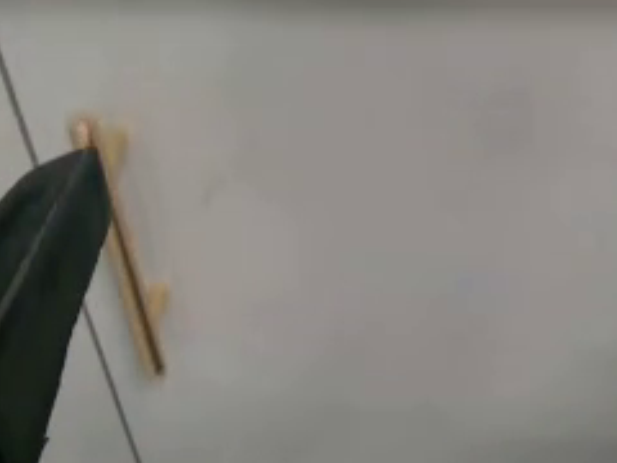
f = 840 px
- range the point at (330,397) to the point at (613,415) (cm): 14.1
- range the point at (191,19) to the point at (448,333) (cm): 18.3
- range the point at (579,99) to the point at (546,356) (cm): 14.7
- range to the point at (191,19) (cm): 25.9
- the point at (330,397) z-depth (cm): 41.2
